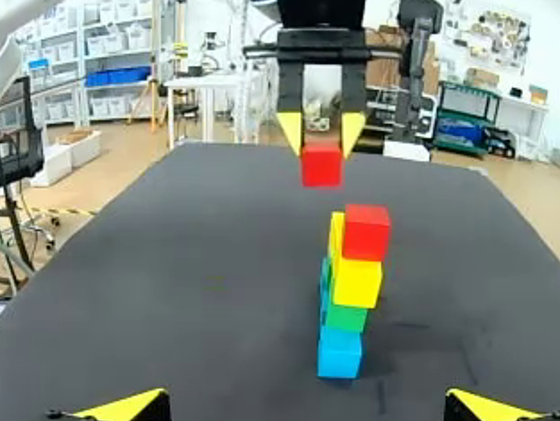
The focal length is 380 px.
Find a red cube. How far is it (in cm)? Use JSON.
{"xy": [367, 223], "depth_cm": 25.3}
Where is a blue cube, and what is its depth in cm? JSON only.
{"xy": [339, 348], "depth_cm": 27.6}
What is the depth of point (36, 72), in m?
2.31
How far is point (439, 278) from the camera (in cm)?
41.9
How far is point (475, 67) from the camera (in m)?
3.95
